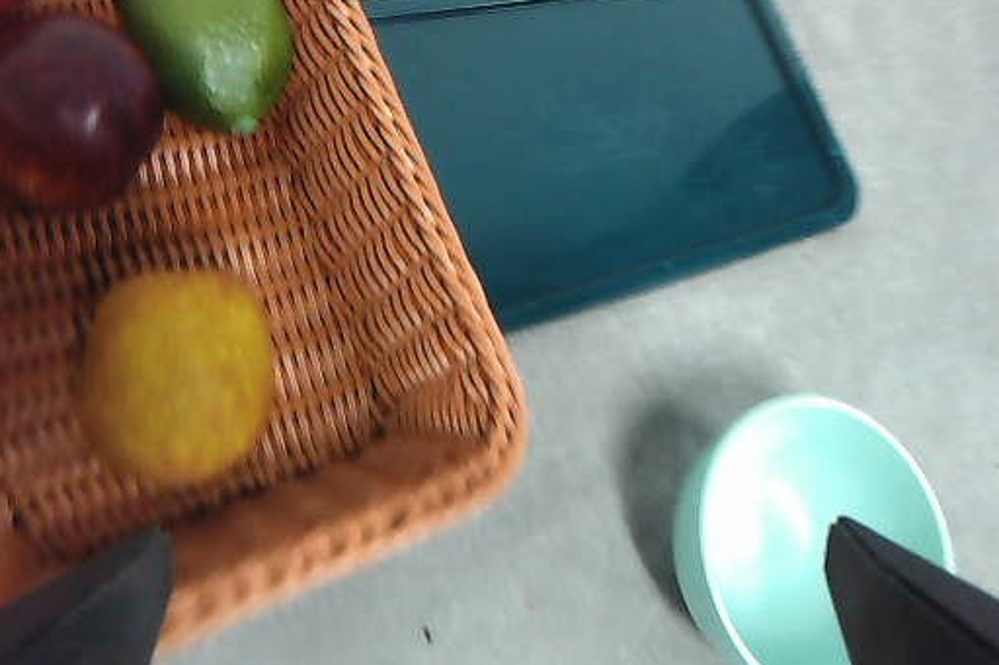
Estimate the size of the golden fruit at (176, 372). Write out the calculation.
Actual size ≈ 6.9 cm
Edge pixels: (176, 270), (176, 486)
Size in pixels = 486 - 270 = 216 px
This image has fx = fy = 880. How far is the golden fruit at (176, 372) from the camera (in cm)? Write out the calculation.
Distance from the camera = focal length * actual size / size in pixels = 880 * 6.9 / 216 = 28.1 cm
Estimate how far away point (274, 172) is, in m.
0.356
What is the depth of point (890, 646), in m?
0.104
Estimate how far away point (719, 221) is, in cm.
44.4
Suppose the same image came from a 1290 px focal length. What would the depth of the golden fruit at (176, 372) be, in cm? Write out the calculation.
Distance from the camera = focal length * actual size / size in pixels = 1290 * 6.9 / 216 = 41.2 cm
